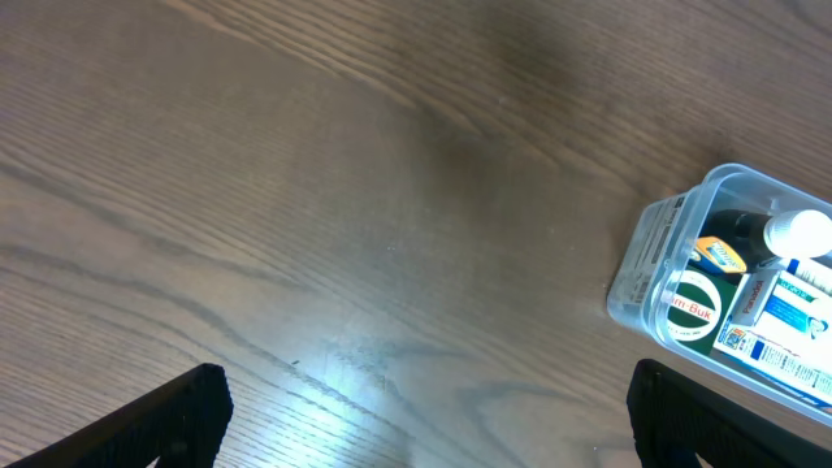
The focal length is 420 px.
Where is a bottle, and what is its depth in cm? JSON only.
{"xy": [789, 234], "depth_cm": 25.9}
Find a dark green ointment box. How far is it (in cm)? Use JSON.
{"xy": [700, 307], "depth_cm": 33.3}
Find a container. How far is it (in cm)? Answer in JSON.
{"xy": [737, 187], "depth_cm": 28.9}
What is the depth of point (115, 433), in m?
0.064
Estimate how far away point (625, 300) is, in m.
0.327
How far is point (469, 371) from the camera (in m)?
0.361
